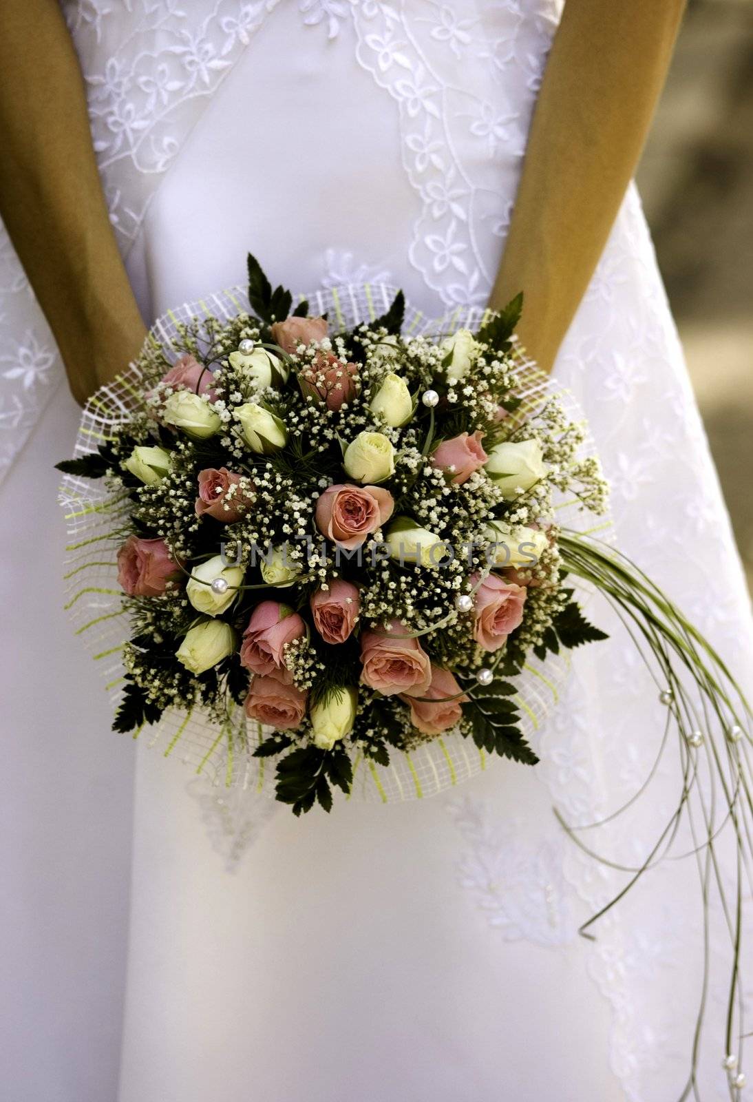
Query: Can you measure the pink rose near [352, 512] to pixel [283, 549], in centimetres?
Result: About 4.0cm
Query: I'd like the distance from the camera to the pink rose near [352, 512]. Report lengths in centimetres.
Result: About 63.4cm
Query: Which is farther from the spot the photo was taken from, the bridal bouquet near [341, 536] or pixel [226, 900]?
Result: Pixel [226, 900]
Query: Does the gap between the lens and the white mesh wrapping exceed 40cm? (Y/N)
Result: Y
Query: i need the depth for pixel [654, 321]
Report lengths in centimetres.
Result: About 88.1cm
Query: What distance separates pixel [178, 835] from the camera, in centimetres?
Result: About 76.2cm
Query: Find the depth of pixel [283, 549]. Report lengths in centimetres.
Result: About 64.6cm
